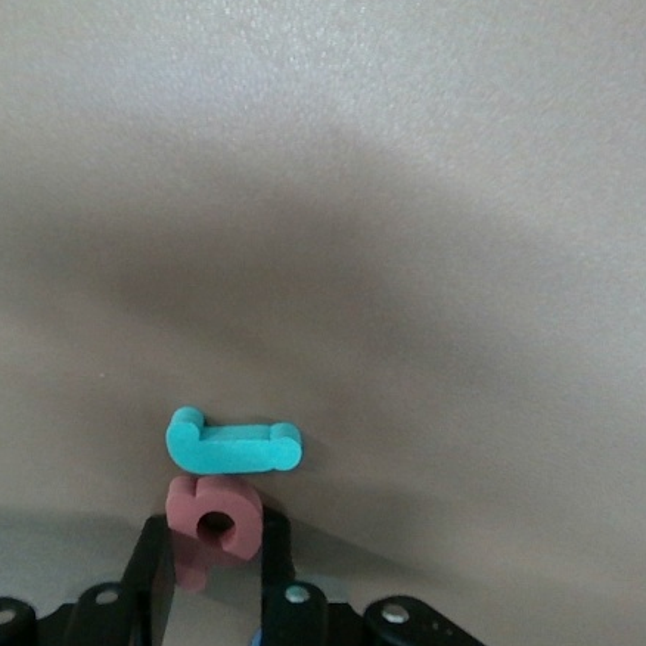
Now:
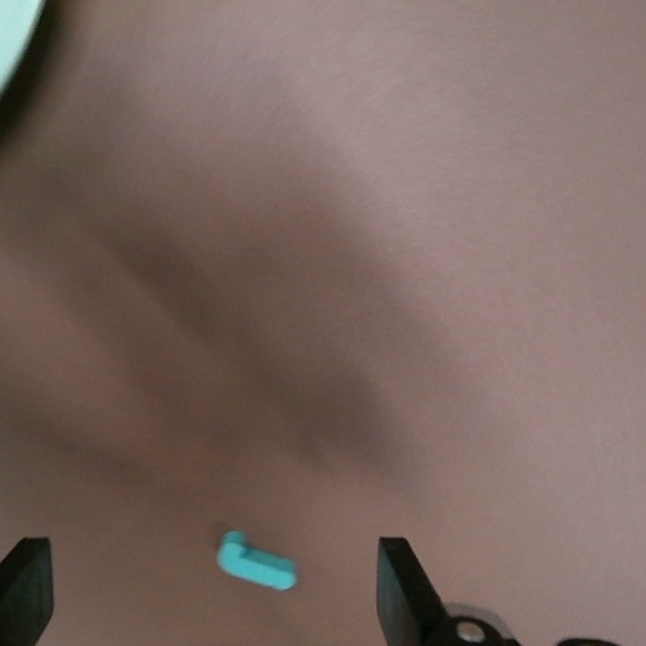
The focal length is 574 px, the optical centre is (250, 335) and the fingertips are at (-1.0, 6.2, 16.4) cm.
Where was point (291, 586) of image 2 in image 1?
[296, 464]
